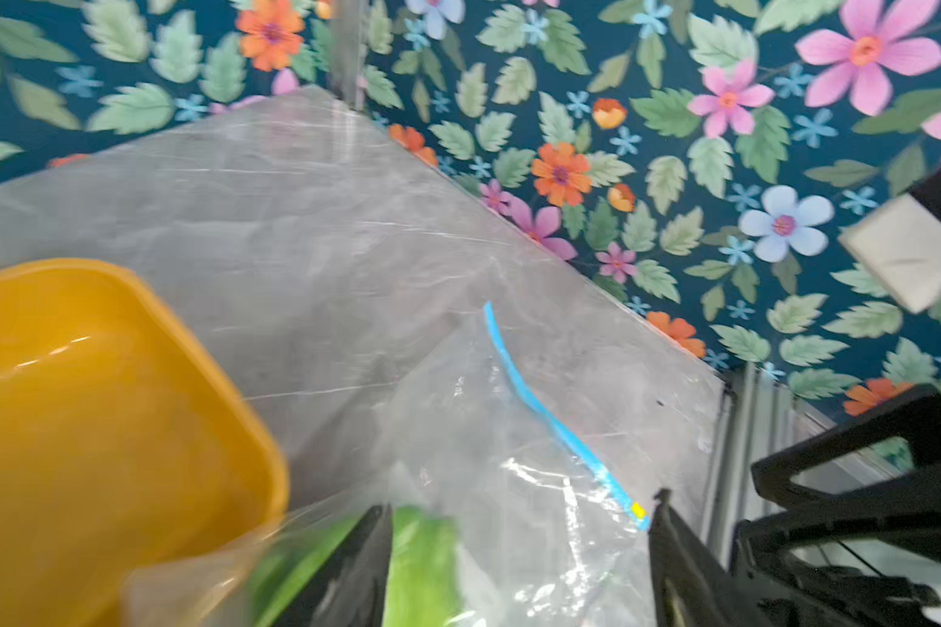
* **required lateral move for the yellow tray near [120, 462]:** Left.
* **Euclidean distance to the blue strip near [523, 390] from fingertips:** 32.9 centimetres.
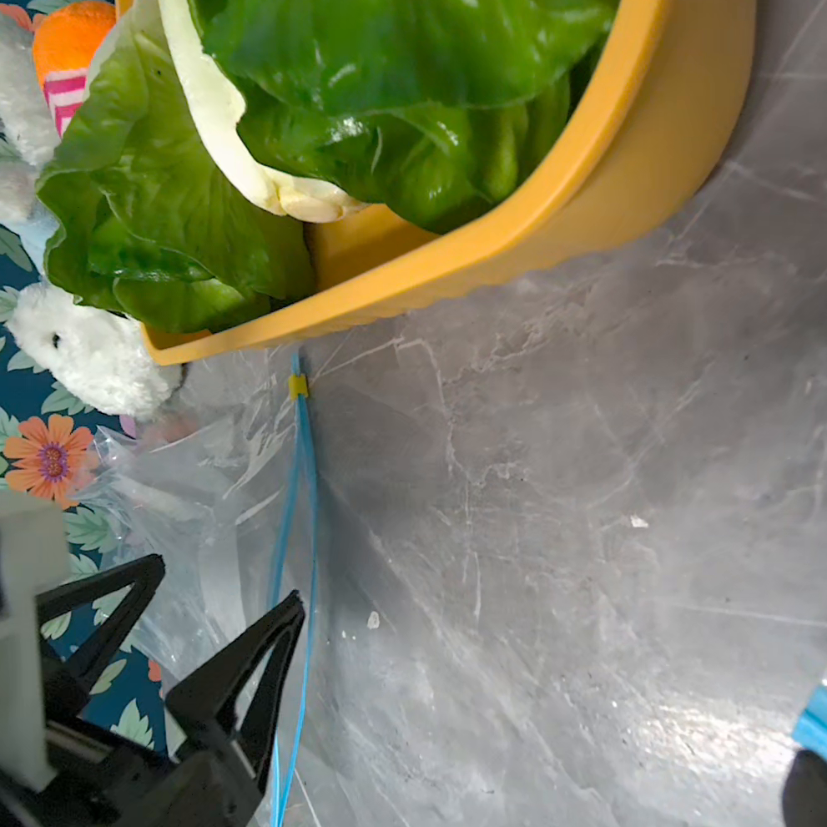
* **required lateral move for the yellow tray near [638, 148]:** Right.
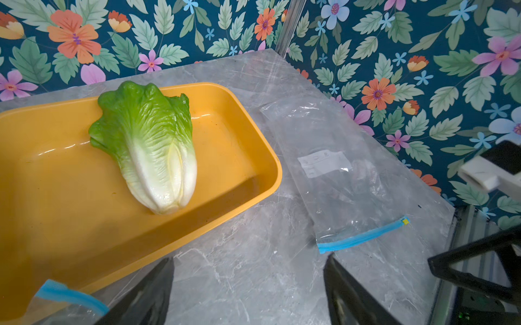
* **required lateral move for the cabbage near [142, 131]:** Left.
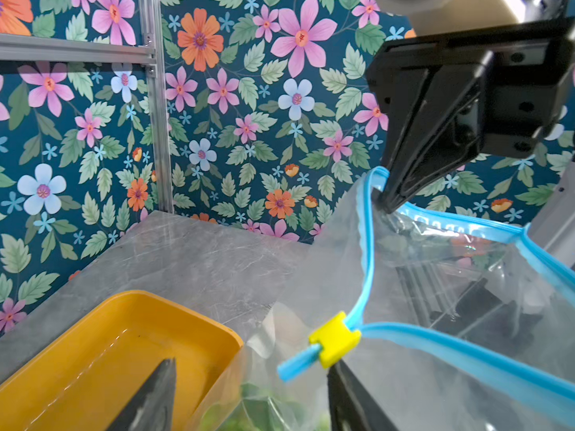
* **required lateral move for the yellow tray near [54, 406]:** Left.
